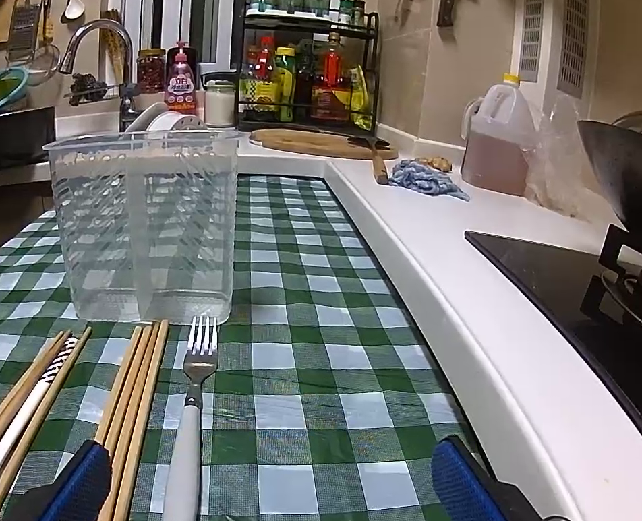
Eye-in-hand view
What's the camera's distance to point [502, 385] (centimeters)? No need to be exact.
The depth is 21 cm.
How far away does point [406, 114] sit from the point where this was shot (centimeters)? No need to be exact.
It's 98 cm away.
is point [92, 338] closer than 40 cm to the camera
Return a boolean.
True
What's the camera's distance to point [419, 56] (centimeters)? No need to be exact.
It's about 88 cm away.
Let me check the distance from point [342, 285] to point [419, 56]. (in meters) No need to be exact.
About 0.72 m.
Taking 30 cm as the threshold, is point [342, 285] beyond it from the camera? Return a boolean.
True
